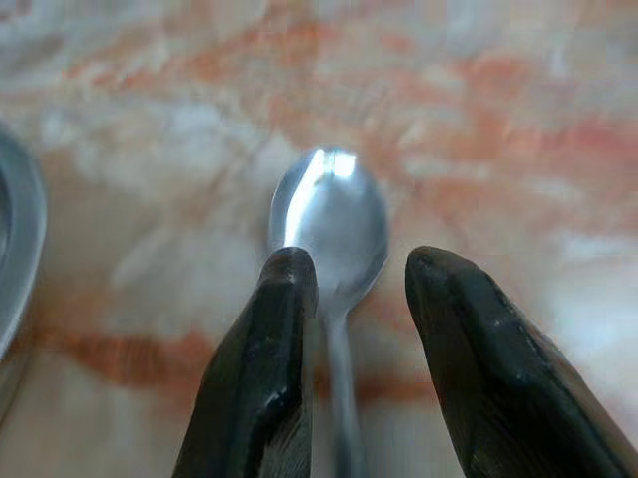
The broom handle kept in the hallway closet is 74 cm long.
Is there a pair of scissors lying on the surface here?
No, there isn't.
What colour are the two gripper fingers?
The gripper fingers are black.
What's the depth of the metal spoon at [333, 225] in this frame in centimetres?
Around 14.2 centimetres.
Order point [542, 226] and point [408, 89] by distance to the camera: which is closest?
Point [542, 226].
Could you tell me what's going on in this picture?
A shiny metal spoon lies on a pale surface with reddish-orange marbled patches, with two dark gripper fingers reaching in from the bottom on either side of its handle. At the left edge, part of a curved grey rim is visible, and the background is blurred.
Which is more close to camera, point [395, 112] or point [457, 306]?
Point [457, 306].
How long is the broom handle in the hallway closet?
The broom handle is 74 cm long.
